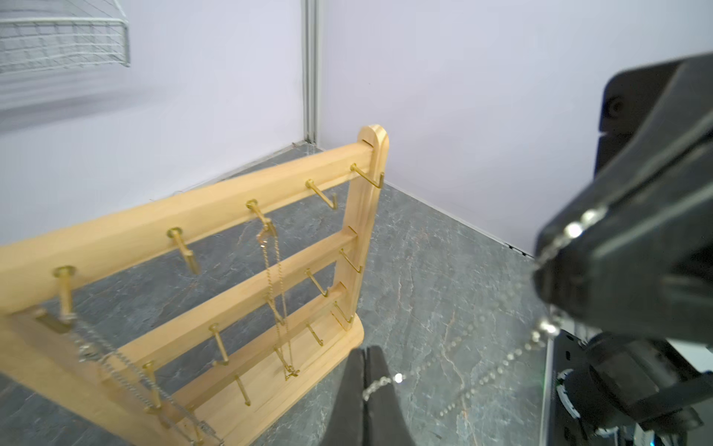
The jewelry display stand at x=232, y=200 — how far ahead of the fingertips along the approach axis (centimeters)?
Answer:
around 7.5 centimeters
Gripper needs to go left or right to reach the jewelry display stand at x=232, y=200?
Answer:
left
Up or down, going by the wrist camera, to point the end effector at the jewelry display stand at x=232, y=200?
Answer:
up
